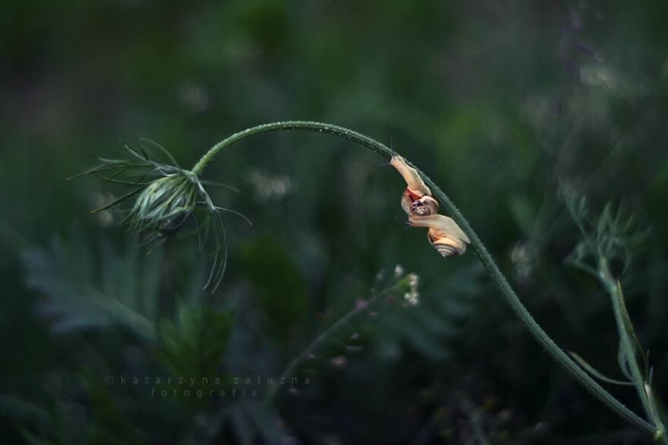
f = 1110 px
How far away from the viewer does the thin plant stalk at (478, 251) sit? Reply in plain English. The camera sees the thin plant stalk at (478, 251) at a depth of 31.8 centimeters.
